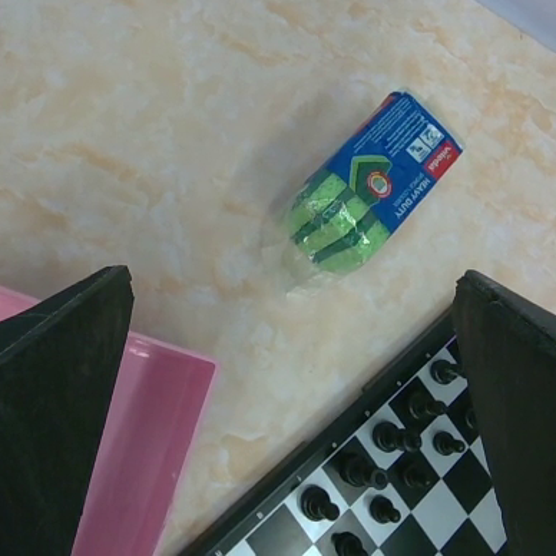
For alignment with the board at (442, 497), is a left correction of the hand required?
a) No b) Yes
a
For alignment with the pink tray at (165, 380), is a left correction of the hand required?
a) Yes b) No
a
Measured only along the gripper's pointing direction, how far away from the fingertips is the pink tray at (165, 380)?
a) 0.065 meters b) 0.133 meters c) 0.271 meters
a
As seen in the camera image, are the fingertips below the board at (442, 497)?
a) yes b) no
b
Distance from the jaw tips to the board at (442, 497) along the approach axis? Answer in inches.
0.6 inches
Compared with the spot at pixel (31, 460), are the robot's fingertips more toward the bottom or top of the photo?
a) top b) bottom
a
